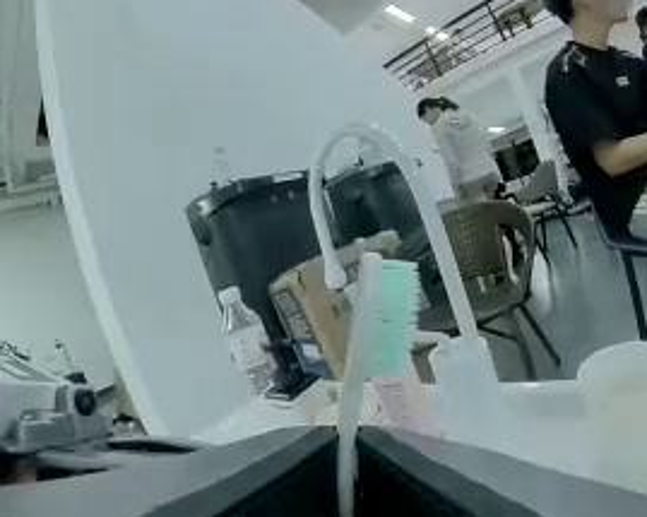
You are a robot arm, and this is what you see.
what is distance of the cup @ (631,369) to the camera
0.220 m
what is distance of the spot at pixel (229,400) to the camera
0.851 m
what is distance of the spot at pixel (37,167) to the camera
2.966 m
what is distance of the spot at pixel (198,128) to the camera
1.615 m
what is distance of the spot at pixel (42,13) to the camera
0.752 m
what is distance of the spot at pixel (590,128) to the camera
0.791 m
